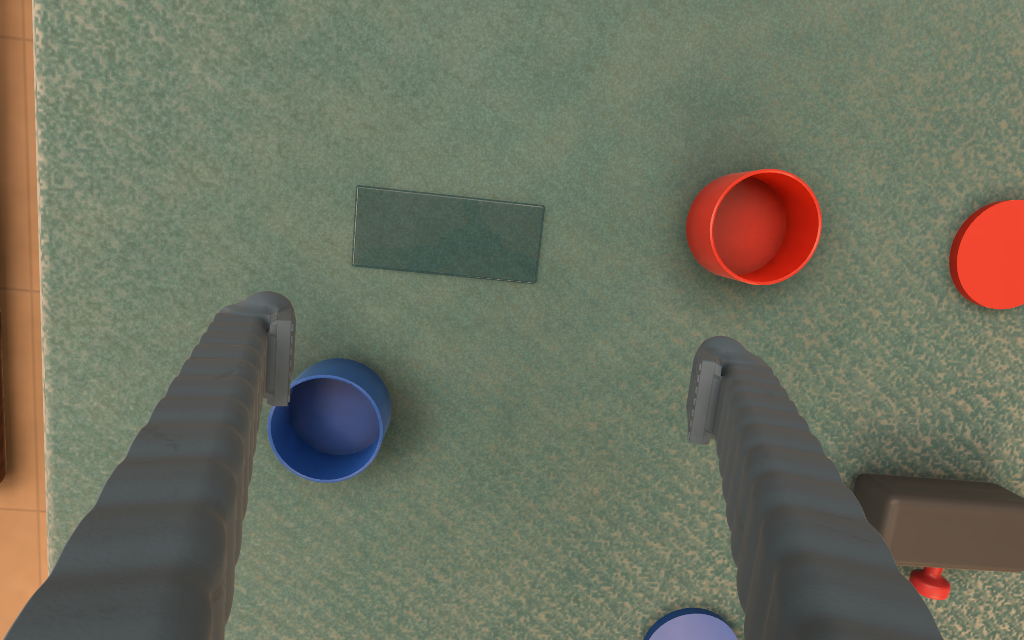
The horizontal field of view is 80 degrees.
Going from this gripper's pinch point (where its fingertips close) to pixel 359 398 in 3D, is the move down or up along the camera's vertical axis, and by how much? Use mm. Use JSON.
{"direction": "down", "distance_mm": 41}

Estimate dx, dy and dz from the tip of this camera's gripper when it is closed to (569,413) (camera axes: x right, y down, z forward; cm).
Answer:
(5.4, 5.5, 18.9)

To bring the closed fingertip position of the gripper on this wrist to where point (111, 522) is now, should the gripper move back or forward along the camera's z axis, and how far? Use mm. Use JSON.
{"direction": "back", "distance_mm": 206}

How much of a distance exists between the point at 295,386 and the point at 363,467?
87 mm

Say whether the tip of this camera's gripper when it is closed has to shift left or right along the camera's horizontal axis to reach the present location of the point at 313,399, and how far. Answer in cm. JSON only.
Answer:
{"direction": "left", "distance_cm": 14.5}

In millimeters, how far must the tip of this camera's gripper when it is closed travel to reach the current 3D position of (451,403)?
191

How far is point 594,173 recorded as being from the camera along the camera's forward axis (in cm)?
45.9

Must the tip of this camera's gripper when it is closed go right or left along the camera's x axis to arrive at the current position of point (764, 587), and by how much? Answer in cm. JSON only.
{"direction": "right", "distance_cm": 5.7}

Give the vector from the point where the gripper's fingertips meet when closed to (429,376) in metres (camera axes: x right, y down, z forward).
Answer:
(-0.056, 0.024, 0.176)

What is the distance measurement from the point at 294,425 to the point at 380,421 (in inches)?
3.48

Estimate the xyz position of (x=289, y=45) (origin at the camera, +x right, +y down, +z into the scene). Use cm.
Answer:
(-15.6, -19.3, 43.0)

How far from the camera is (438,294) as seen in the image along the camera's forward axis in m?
0.468

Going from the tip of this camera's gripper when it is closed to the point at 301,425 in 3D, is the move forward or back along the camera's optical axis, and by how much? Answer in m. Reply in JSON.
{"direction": "forward", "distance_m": 0.174}

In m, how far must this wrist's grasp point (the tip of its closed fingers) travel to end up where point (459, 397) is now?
0.189

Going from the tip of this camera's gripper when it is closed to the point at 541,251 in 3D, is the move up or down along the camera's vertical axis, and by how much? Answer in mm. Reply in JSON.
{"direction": "up", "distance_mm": 72}

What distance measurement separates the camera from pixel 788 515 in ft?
0.411

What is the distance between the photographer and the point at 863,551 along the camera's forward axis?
0.373ft

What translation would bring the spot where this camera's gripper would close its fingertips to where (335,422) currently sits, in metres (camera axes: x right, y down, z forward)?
(-0.130, 0.060, 0.175)

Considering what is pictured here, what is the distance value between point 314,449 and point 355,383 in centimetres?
8.9

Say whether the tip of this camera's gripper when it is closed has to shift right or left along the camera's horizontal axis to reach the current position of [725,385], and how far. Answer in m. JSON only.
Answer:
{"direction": "right", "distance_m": 0.096}
